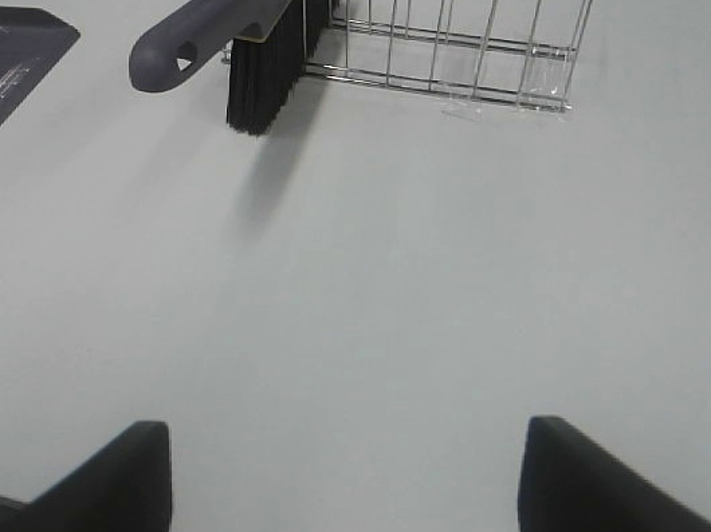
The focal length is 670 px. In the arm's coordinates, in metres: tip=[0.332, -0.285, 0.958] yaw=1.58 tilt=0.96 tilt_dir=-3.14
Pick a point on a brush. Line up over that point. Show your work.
Brush: pixel (199, 30)
Going straight down, the gripper lands: below the picture
Error right in the picture: about -0.070 m
Error up in the picture: about 0.263 m
Picture right, in the arm's axes = (cos(yaw), sin(yaw)) = (cos(1.58), sin(1.58)) = (-0.009, 1.000)
Picture up, in the arm's axes = (-sin(yaw), cos(yaw)) = (-1.000, -0.009)
Move = error right * picture right + error up * picture up = -0.070 * (-0.009, 1.000) + 0.263 * (-1.000, -0.009) = (-0.262, -0.072) m
Goal = tip + move = (0.332, -0.285) + (-0.262, -0.072) = (0.070, -0.357) m
Length of the move = sqrt((-0.262)^2 + (-0.072)^2) = 0.272 m
Lined up already (within 0.02 m)? 0.272 >= 0.02, so no
